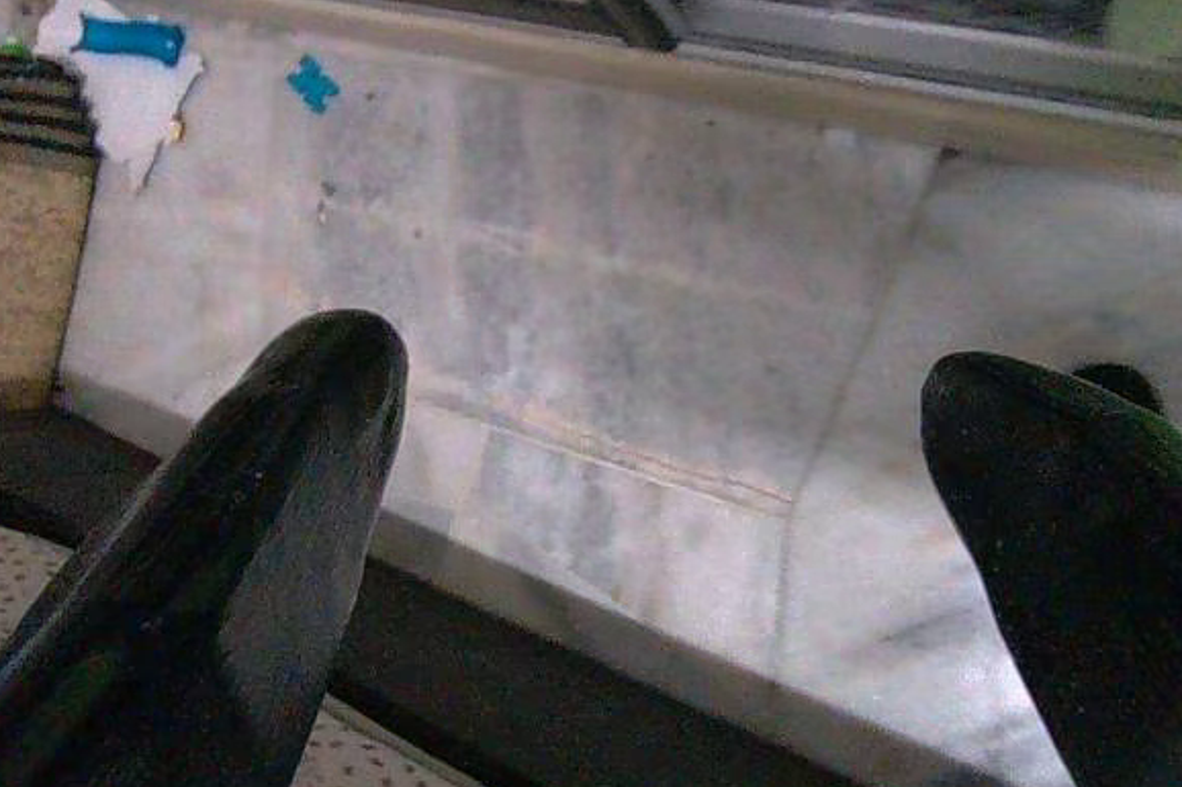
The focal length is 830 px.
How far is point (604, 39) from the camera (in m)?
0.673
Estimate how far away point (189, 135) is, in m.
0.877
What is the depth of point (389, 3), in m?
0.765
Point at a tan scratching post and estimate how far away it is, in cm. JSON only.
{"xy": [19, 262], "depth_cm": 85.2}
